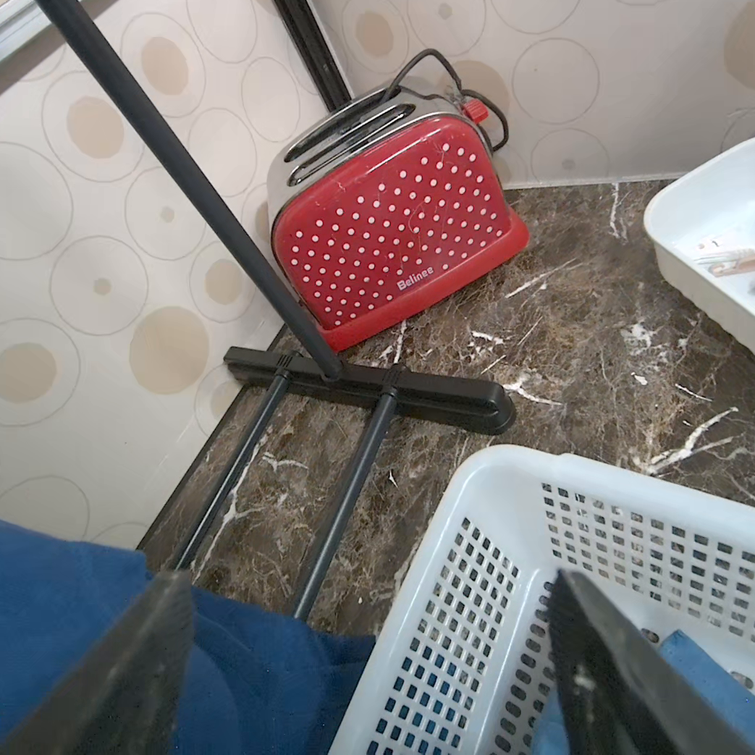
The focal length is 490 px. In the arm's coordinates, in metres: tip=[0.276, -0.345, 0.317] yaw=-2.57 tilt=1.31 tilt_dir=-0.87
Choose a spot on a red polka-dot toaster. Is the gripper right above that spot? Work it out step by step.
Red polka-dot toaster: pixel (393, 222)
Spot straight below the gripper: below the picture
Offset right in the picture ≈ -0.058 m
Offset up in the picture ≈ 0.400 m
Picture right, in the arm's axes = (cos(yaw), sin(yaw)) = (cos(-2.57), sin(-2.57)) = (-0.841, -0.541)
Picture up, in the arm's axes = (-sin(yaw), cos(yaw)) = (0.541, -0.841)
Move = offset right × picture right + offset up × picture up = -0.058 × (-0.841, -0.541) + 0.400 × (0.541, -0.841) = (0.265, -0.305) m
New position = tip + move = (0.276, -0.345) + (0.265, -0.305) = (0.541, -0.650) m
Length of the move = √(0.265² + (-0.305)²) = 0.404 m
Lined up (within 0.02 m)? 0.404 ≥ 0.02, so no
